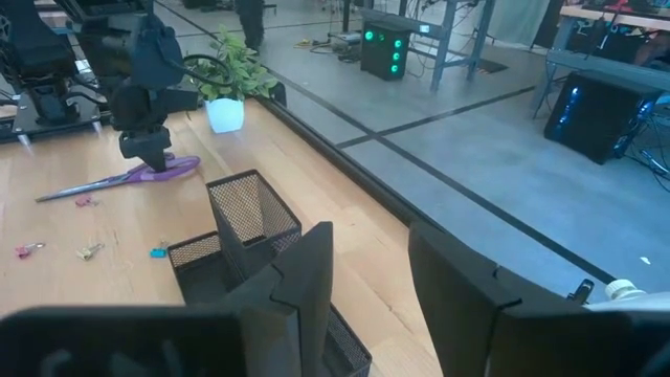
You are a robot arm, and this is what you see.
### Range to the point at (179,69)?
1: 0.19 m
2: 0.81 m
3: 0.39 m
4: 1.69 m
3

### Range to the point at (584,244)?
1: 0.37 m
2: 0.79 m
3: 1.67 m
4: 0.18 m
3

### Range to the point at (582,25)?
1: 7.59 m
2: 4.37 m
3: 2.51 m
3

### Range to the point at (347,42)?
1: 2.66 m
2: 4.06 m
2

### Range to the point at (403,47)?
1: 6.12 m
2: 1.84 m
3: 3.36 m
3

